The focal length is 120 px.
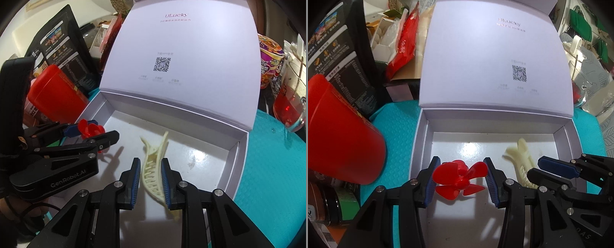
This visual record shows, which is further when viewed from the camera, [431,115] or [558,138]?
[558,138]

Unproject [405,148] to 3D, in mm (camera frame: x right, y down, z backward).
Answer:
(-81, 28, -157)

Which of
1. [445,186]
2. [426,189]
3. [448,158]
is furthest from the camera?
[448,158]

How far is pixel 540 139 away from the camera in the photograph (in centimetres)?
16.3

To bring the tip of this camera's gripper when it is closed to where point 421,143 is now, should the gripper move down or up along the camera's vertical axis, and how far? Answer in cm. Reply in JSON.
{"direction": "up", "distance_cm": 1.9}

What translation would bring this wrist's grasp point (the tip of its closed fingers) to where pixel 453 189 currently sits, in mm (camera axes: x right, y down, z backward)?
(-6, 18, 37)

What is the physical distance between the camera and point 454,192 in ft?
0.31

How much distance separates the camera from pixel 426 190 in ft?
0.23

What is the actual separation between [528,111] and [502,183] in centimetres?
8.9

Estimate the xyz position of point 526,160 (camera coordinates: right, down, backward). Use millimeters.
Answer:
(85, 40, -131)

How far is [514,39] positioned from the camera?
0.11m

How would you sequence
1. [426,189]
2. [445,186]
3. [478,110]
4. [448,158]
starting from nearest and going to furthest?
[426,189] < [445,186] < [478,110] < [448,158]

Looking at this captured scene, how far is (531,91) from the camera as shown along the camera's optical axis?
0.12 m

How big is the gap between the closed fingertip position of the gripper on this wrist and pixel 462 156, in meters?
0.02

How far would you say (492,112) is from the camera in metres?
0.12

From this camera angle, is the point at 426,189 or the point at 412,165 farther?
the point at 412,165

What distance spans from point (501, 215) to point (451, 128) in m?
0.14

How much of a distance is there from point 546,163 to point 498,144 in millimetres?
75

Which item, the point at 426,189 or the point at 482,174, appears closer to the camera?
the point at 426,189

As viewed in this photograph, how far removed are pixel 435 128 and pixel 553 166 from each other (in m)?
0.16

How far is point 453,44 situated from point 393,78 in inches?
4.06

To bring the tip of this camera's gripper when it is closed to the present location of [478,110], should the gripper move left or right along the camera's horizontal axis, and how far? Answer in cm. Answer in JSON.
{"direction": "right", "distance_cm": 1.9}

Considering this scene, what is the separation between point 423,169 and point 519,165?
0.402 ft

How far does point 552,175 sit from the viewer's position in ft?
0.27

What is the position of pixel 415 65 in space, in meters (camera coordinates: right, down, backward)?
(-0.059, -0.085, -0.132)

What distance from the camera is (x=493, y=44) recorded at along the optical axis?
10.9 centimetres

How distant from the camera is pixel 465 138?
0.534 feet
